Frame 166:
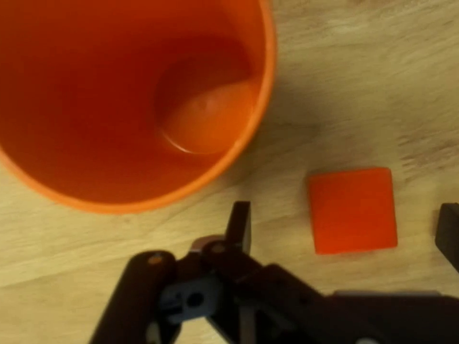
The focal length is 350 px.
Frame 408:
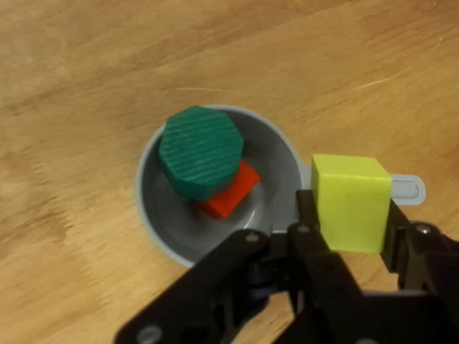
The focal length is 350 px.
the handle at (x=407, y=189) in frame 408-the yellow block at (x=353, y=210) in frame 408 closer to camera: The yellow block
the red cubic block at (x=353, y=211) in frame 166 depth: 5.6 in
